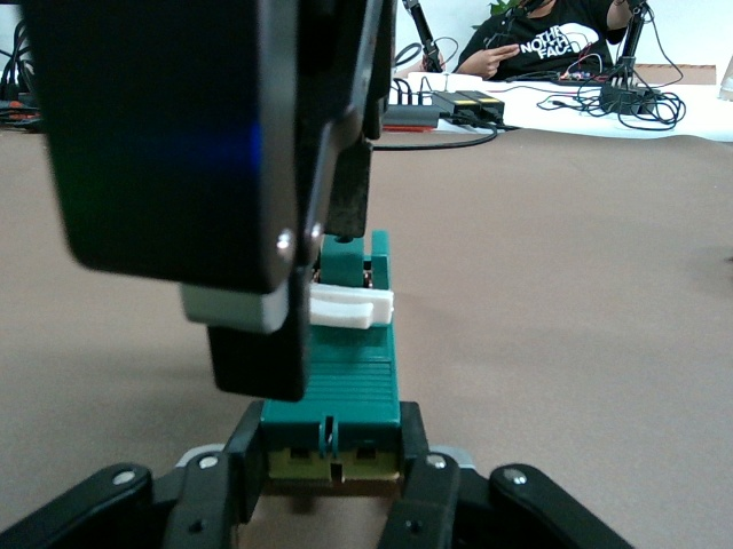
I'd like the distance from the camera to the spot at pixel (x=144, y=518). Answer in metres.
Approximately 0.104 m.
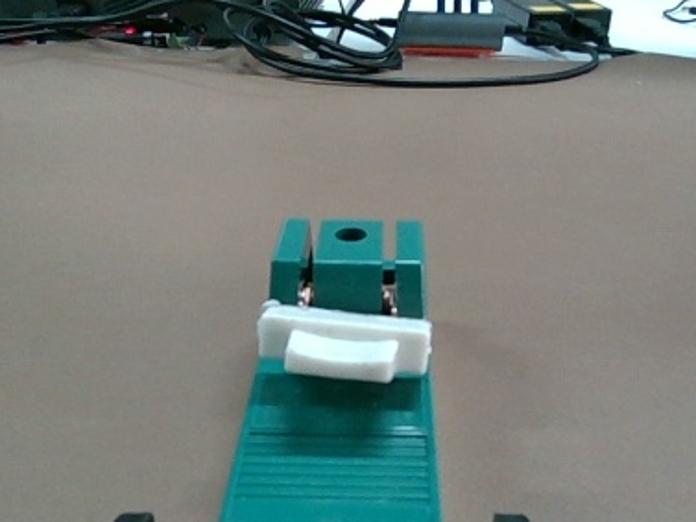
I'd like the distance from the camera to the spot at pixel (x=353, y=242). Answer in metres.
Approximately 0.197 m.
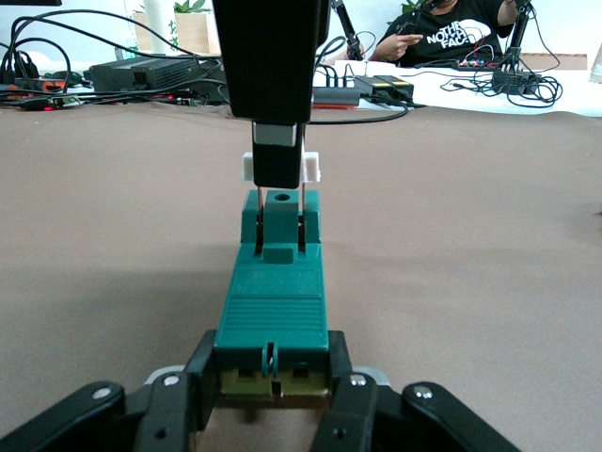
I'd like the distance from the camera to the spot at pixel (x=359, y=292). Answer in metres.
Approximately 0.205 m.
